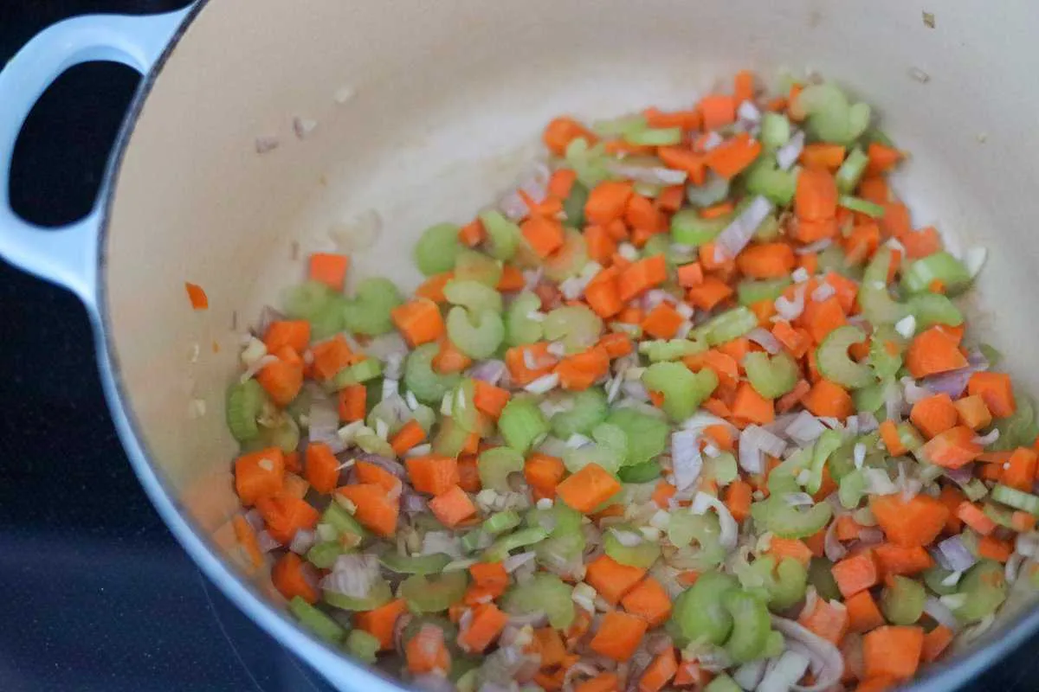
the point at (429, 499) z distance from camera ... 397 mm
the chopped celery @ (790, 518) distance to camera ... 381 mm
sensor-to-diced carrot @ (909, 518) distance ... 376 mm
depth at the point at (372, 446) ... 399 mm
viewer distance to the point at (151, 559) ... 398 mm
